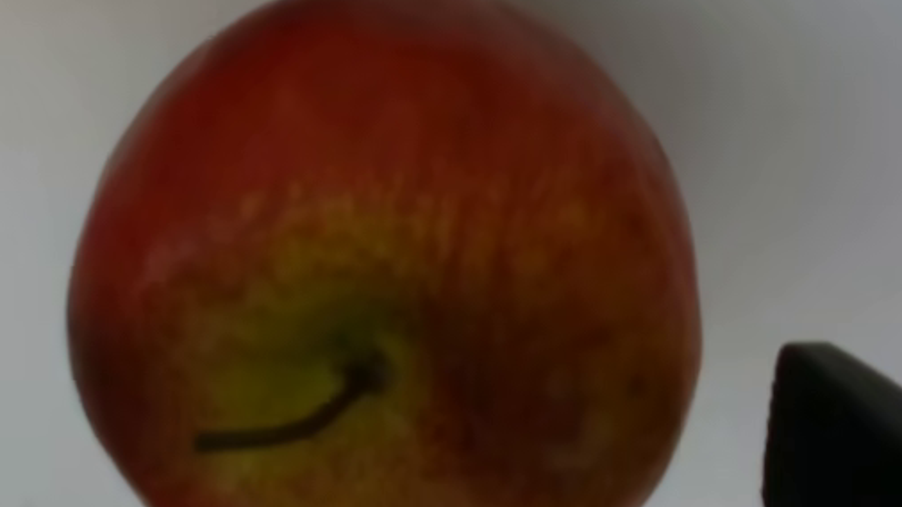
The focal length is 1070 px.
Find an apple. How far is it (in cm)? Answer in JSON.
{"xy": [383, 297], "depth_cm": 11.7}
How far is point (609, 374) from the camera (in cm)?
12.0
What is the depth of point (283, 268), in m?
0.117
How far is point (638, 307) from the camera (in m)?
0.120
